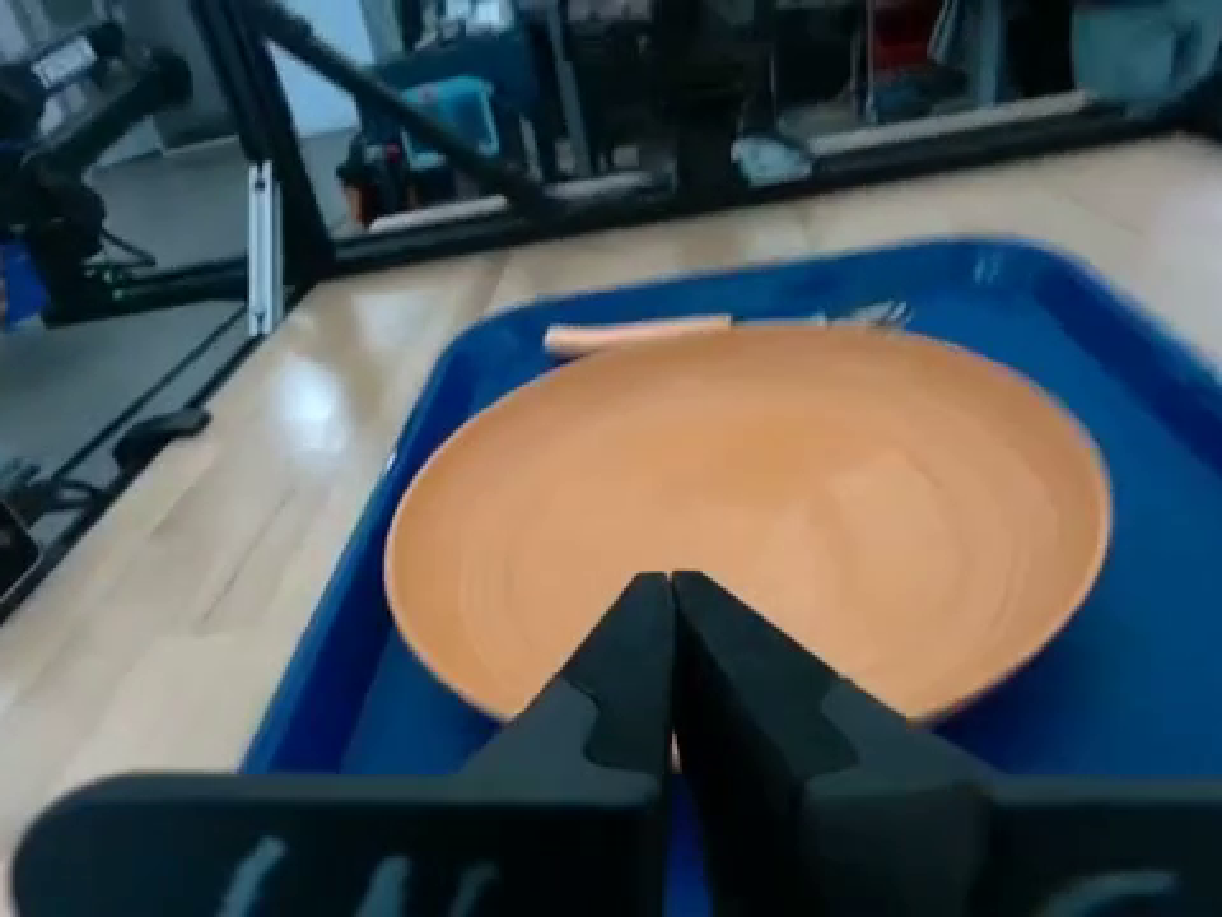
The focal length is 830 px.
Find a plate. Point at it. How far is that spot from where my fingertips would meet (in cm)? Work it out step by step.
Where the fingertips would meet: at (662, 606), depth ~ 10.9 cm
Plate: at (762, 497), depth ~ 32.4 cm
Forward = object depth - fingertip depth = 32.4 - 10.9 = 21.5 cm
Right of the fingertips ~ 6.0 cm
Down from the fingertips ~ -0.6 cm
Straight-line distance = sqrt(forward**2 + right**2 + down**2) = sqrt(21.5**2 + 6.0**2 + (-0.6)**2) = 22.3 cm
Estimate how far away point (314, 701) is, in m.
0.263
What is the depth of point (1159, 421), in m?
0.331
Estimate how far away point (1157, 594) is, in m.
0.255
